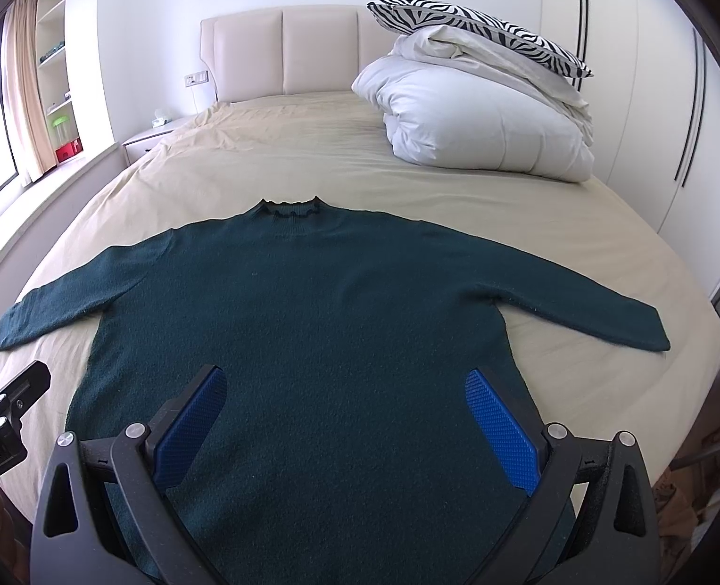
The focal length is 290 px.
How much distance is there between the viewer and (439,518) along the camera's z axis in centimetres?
16.0

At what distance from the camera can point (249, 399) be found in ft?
0.730

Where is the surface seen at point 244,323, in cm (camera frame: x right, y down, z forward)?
(-11.6, 3.2, 27.6)

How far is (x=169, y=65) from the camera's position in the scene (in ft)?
3.795

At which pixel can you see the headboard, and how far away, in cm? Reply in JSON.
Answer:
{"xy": [283, 49], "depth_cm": 122.8}

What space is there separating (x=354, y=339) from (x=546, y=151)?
732 mm

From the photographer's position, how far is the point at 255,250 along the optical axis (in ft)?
1.153

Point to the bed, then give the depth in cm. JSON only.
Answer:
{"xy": [307, 139], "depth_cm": 76.6}

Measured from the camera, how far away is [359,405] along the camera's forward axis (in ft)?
0.748

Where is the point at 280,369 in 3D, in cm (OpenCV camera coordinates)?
(-6.9, 6.9, 24.6)

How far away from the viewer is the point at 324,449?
0.652 ft

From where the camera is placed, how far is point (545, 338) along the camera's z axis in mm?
301

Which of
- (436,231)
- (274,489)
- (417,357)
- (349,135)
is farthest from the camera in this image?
(349,135)

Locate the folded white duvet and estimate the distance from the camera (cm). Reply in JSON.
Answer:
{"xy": [486, 125], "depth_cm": 56.6}

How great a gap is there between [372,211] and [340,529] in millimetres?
421

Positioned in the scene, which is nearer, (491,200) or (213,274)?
(213,274)

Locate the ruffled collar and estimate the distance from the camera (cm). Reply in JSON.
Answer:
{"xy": [289, 208], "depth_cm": 44.0}

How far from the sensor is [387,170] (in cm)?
60.3

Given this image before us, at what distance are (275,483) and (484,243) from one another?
1.342ft

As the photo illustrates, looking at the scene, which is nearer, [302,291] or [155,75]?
[302,291]

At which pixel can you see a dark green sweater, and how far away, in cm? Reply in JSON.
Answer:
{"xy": [307, 313], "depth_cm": 29.3}

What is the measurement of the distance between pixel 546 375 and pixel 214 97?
2.087 meters
